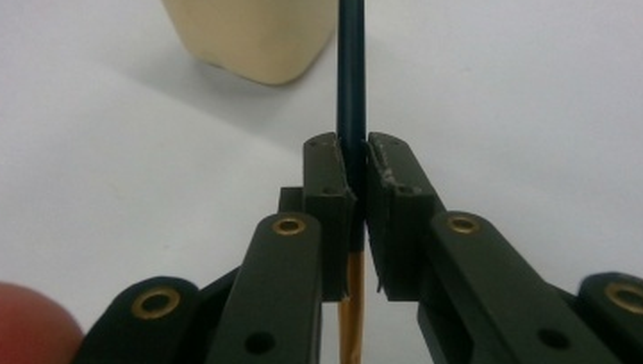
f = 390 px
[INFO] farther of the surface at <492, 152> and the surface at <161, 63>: The surface at <161, 63>.
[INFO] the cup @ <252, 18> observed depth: 180 mm.
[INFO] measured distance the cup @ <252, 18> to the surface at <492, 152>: 134 mm.
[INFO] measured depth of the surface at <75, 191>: 199 mm.
